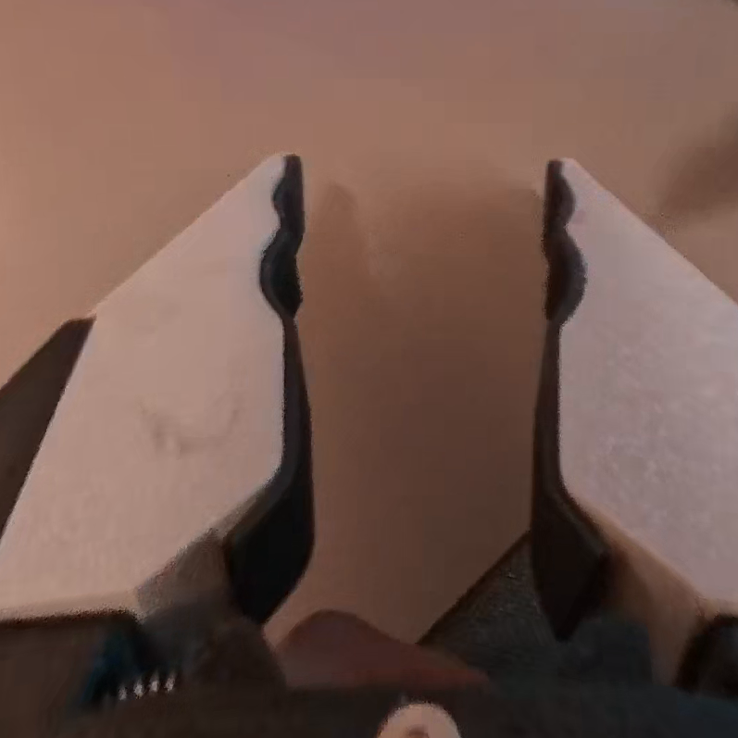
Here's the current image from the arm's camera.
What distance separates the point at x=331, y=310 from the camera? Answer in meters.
0.203 m

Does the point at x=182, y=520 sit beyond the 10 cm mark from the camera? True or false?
False

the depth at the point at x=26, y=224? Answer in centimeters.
22.0 cm

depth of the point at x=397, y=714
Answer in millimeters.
57 mm

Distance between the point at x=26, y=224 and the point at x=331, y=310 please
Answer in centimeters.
9.4 cm

